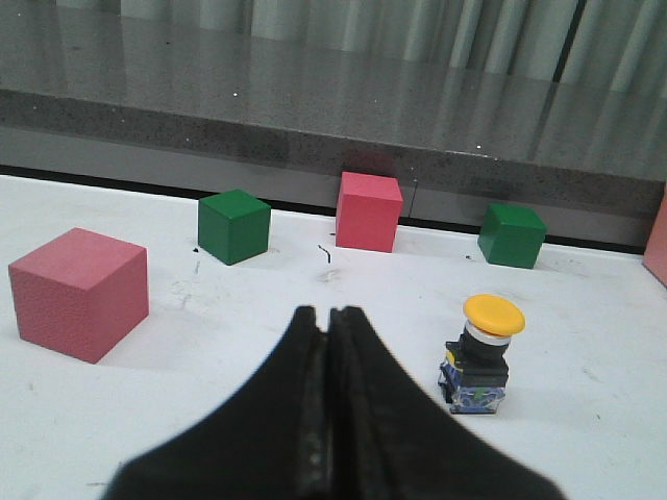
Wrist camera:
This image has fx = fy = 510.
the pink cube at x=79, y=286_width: 0.09 m
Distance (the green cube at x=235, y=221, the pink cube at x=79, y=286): 0.16 m
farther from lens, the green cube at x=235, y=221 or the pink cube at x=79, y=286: the green cube
